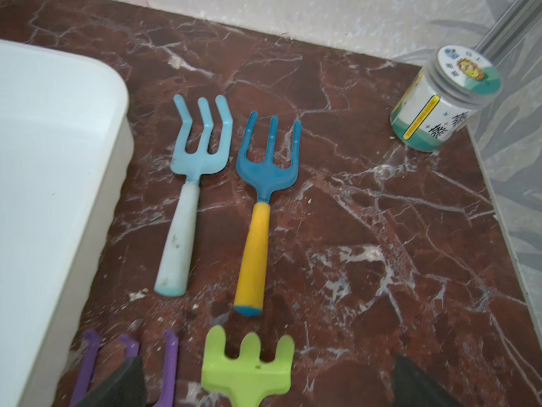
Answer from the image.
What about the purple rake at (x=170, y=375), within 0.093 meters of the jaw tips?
No.
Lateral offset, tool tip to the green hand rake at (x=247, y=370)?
Best guess: 16 millimeters left.
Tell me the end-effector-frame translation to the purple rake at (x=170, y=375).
Shift 77 millimeters left, 101 millimeters down and 65 millimeters forward.
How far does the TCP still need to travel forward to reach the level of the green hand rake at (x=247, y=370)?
69 millimeters from the fingertips.
